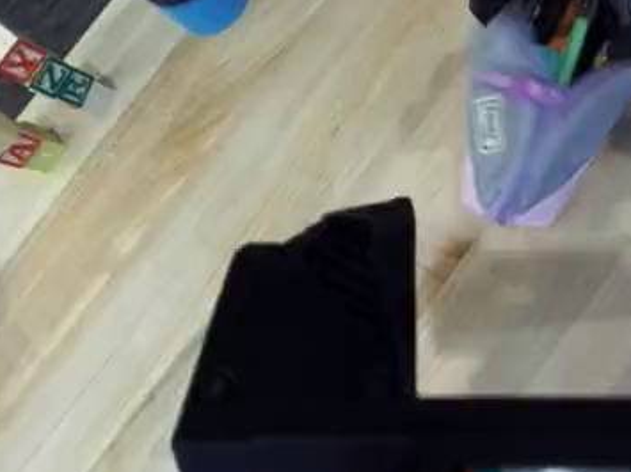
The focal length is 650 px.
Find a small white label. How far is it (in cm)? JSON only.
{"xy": [489, 103], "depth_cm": 44.6}
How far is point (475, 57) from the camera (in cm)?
49.0
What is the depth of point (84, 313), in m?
0.540
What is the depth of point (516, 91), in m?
0.429
